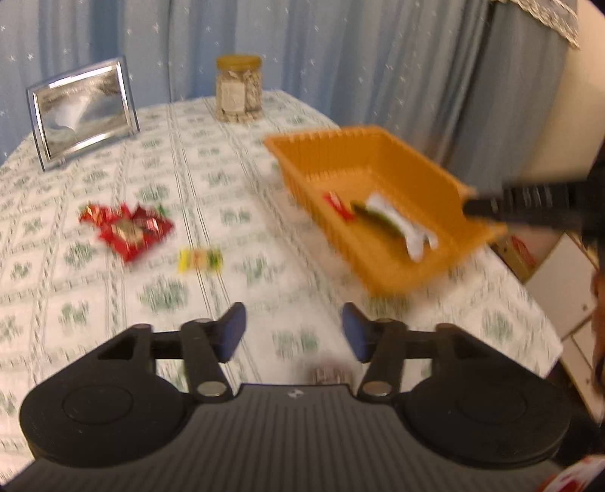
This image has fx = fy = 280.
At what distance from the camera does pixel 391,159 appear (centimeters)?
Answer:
about 41 centimeters
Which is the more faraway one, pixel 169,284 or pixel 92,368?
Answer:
pixel 169,284
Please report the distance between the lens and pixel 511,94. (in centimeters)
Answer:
about 76 centimeters
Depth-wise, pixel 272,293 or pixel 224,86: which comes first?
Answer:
pixel 272,293
